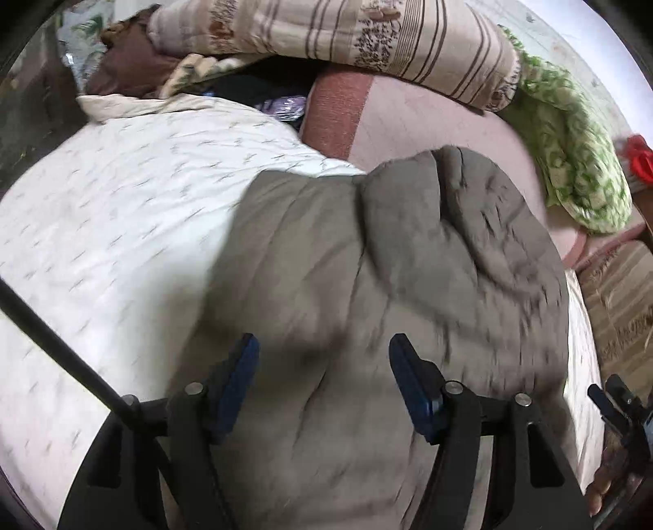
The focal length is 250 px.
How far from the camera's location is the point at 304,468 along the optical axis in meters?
0.137

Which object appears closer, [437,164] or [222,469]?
[222,469]

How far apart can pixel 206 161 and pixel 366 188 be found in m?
0.244

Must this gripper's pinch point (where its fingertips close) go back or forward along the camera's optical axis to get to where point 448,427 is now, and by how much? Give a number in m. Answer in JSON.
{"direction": "back", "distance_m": 0.074}

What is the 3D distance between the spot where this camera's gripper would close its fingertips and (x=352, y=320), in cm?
5.3

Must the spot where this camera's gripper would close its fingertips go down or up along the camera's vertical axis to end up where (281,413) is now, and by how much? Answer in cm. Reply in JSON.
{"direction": "down", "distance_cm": 6.3}

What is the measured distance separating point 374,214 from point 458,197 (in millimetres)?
88

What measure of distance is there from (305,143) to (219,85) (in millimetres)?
233

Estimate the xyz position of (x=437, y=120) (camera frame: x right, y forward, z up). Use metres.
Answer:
(0.201, 0.354, 0.272)

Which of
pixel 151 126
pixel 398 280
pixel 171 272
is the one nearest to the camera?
pixel 398 280

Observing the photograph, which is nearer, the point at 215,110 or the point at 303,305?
the point at 303,305

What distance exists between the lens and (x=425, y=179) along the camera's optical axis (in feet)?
0.714

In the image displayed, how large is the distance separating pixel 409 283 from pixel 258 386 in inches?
5.27

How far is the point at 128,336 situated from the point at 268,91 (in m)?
0.494

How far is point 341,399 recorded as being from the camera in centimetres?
17.0

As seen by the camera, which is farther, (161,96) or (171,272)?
(161,96)

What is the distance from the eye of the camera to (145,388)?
0.151m

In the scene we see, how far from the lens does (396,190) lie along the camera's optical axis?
21.1cm

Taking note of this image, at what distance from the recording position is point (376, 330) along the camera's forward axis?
181 mm

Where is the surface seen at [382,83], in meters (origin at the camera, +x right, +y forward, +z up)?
(0.102, 0.342, 0.336)

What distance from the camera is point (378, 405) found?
0.174 m

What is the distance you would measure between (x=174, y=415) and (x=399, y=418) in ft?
0.568

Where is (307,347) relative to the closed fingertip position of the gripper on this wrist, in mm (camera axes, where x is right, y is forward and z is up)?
(-12, 49, -20)

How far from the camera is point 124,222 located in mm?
228

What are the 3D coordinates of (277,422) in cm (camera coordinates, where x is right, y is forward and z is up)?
(-3.3, 14.9, -10.4)

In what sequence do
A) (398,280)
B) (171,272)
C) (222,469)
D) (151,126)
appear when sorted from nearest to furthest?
(222,469)
(398,280)
(171,272)
(151,126)

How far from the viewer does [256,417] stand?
147 mm
